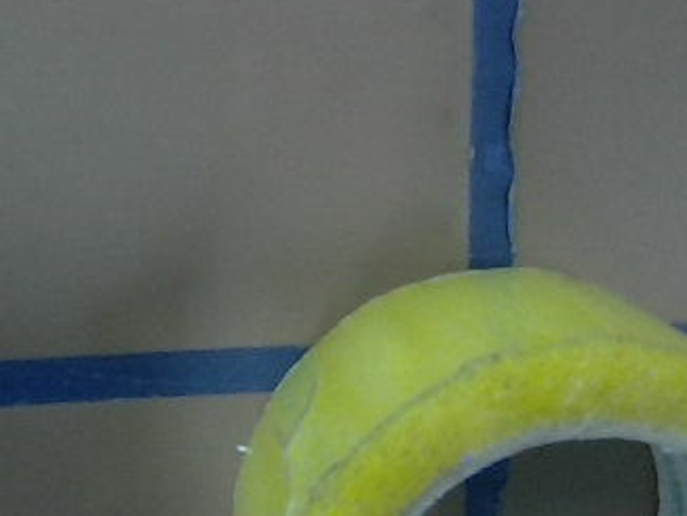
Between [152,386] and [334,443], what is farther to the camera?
[152,386]

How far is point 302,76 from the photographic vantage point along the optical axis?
191 mm

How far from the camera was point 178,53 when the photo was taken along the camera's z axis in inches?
7.32

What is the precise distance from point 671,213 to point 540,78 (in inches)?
1.59

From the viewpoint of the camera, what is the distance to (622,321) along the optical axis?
183mm

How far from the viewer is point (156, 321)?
197 mm

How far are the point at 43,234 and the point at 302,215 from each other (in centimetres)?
5.2

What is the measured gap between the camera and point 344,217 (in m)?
0.199

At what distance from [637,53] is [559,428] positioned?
0.083 m

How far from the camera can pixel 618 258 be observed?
0.211m

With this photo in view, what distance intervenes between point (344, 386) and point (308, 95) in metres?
0.057

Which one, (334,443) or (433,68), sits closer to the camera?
(334,443)

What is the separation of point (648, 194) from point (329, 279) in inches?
2.68

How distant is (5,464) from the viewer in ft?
0.648

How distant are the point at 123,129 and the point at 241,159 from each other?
24 mm

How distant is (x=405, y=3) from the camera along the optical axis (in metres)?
0.192

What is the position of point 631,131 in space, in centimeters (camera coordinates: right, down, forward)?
(5.8, -2.6, 20.6)

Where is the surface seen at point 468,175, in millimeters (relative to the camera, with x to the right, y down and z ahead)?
(25, -17, 202)

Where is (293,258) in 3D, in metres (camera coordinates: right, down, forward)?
(-0.010, 0.000, 0.199)

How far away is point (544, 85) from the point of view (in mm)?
200
